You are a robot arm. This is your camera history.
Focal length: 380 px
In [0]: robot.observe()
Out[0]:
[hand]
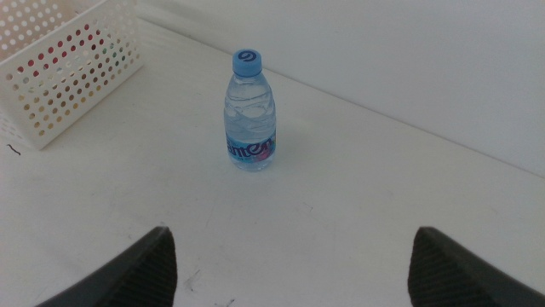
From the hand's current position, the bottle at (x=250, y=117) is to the left.
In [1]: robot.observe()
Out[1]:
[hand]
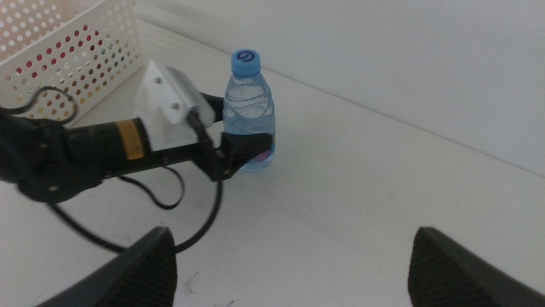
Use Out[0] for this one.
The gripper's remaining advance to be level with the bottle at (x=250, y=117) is 332 millimetres.
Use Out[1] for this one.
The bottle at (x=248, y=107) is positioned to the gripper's left.
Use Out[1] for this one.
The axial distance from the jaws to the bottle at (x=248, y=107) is 325 millimetres.
